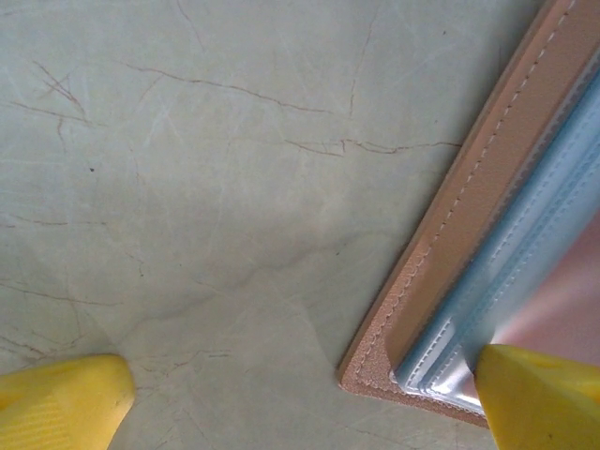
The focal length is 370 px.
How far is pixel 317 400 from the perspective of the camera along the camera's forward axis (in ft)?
0.33

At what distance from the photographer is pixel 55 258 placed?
78 millimetres

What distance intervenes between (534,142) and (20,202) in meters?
0.11

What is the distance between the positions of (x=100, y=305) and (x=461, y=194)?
0.09 metres

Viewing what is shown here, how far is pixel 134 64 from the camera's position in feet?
0.22

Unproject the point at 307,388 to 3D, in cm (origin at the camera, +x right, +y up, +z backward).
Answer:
(0.4, -4.3, -9.8)

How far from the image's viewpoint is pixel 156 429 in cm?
9.6

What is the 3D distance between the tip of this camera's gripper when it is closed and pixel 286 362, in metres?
0.003

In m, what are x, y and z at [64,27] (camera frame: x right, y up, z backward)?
(-0.041, 0.035, -0.065)

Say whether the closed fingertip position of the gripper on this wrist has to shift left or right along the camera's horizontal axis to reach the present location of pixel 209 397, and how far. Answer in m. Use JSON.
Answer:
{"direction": "left", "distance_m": 0.023}

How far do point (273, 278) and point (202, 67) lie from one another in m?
0.05

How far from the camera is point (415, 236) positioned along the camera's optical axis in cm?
8.6

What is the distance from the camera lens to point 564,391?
0.216ft

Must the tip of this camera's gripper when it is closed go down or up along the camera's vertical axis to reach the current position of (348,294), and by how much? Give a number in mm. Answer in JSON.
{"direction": "up", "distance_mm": 19}

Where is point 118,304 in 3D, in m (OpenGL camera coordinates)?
(-0.040, -0.018, -0.083)

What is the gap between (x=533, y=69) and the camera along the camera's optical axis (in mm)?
75

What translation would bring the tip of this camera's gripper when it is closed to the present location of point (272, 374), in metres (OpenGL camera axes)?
(-0.007, -0.003, -0.002)

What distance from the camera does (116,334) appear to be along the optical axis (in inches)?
3.38

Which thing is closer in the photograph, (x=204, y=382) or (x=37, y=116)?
(x=37, y=116)

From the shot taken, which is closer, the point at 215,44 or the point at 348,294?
the point at 215,44

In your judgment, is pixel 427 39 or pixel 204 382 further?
pixel 204 382

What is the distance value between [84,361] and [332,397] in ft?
0.20

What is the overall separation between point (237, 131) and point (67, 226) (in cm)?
4.1

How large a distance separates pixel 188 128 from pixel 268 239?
0.03 m

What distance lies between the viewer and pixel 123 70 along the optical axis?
0.07 meters
